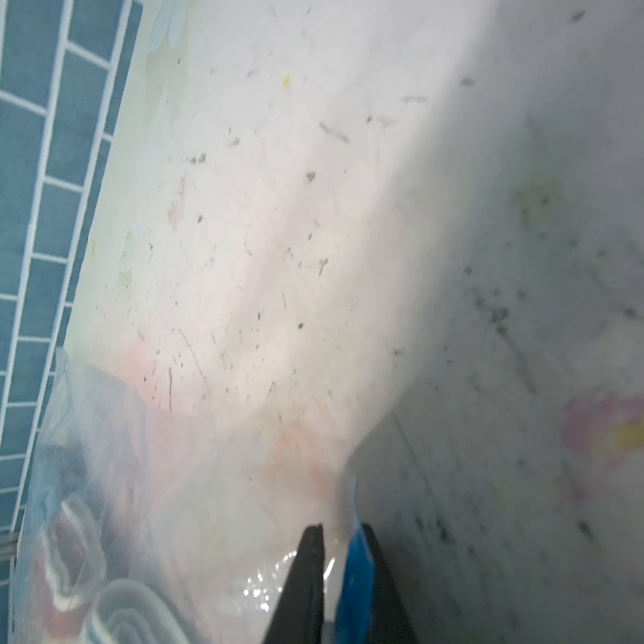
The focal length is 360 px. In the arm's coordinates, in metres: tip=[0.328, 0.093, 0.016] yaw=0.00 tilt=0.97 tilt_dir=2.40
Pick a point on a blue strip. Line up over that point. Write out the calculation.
Blue strip: at (359, 562)
Where the gripper would land: (355, 532)
Gap right in the picture ~ 0.016 m
Gap up in the picture ~ 0.001 m
Picture right, in the arm's axes = (cos(yaw), sin(yaw)) = (cos(0.00), sin(0.00)) = (1.000, 0.000)
Picture up, in the arm's axes = (-sin(yaw), cos(yaw)) = (0.000, 1.000)
Move = gap right * picture right + gap up * picture up = 0.016 * (1.000, 0.000) + 0.001 * (0.000, 1.000) = (0.016, 0.001) m
Target = tip + move = (0.328, 0.093) + (0.016, 0.001) = (0.344, 0.094) m
Length of the move = sqrt(0.016**2 + 0.001**2) = 0.016 m
Already lined up (within 0.02 m)? 0.016 < 0.02, so yes
